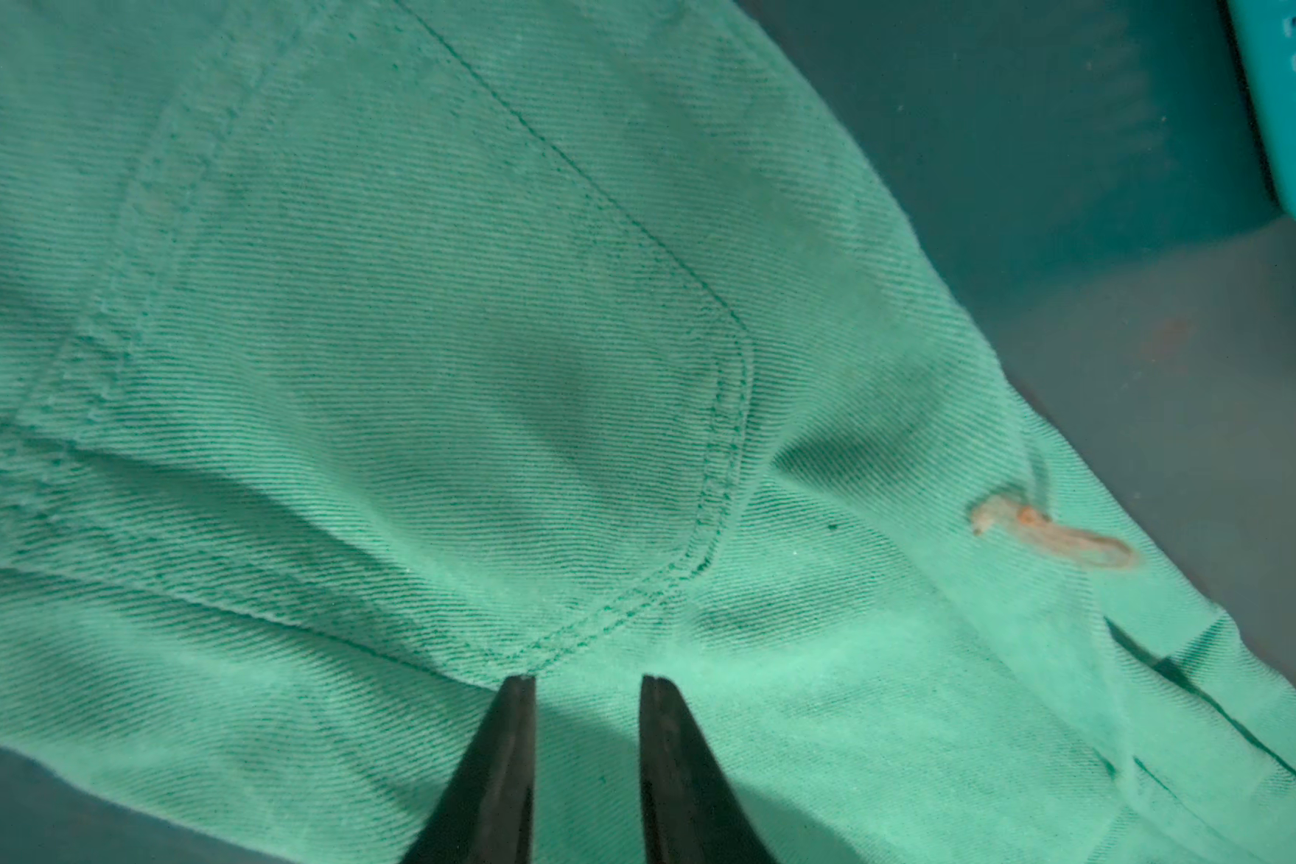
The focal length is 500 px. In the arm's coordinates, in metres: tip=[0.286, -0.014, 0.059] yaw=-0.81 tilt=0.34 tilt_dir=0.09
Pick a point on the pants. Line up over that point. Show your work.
Pants: pixel (427, 384)
Spot straight below the gripper: (563, 606)
Error right in the picture ≈ -0.030 m
Error up in the picture ≈ 0.057 m
Picture right, in the arm's axes = (cos(yaw), sin(yaw)) = (cos(-0.81), sin(-0.81)) = (0.689, -0.724)
Picture up, in the arm's axes = (-sin(yaw), cos(yaw)) = (0.724, 0.689)
Move = error right · picture right + error up · picture up = -0.030 · (0.689, -0.724) + 0.057 · (0.724, 0.689) = (0.021, 0.061) m
Target = tip + move = (0.286, -0.014) + (0.021, 0.061) = (0.307, 0.047) m
Distance to move = √(0.021² + 0.061²) = 0.065 m
Lined up before the move (within 0.02 m)? 0.065 ≥ 0.02, so no
